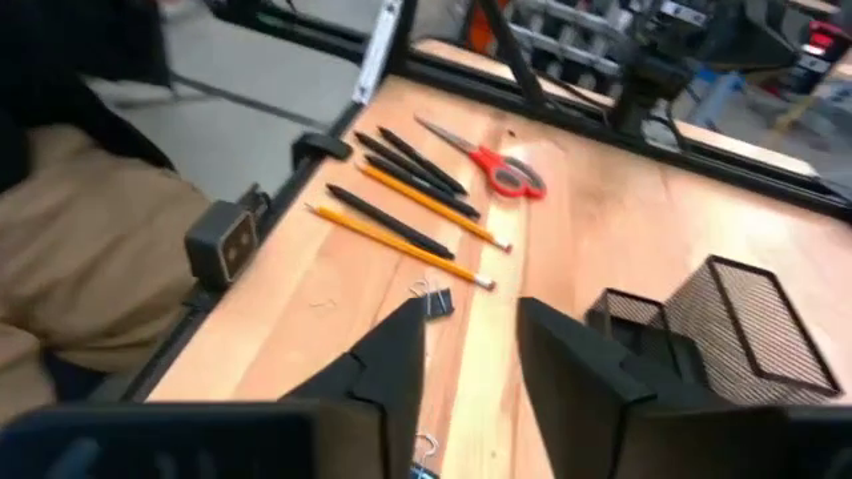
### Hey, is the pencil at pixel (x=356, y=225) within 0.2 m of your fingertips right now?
No

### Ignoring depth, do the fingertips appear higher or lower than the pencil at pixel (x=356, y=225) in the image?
Lower

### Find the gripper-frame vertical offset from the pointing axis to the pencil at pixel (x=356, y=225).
Down by 0.070 m

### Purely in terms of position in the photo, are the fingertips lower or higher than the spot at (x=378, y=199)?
Lower

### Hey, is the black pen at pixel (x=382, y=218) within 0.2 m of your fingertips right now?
No

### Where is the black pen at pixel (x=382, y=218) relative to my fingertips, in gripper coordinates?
Left by 0.053 m, then down by 0.068 m, then forward by 0.288 m

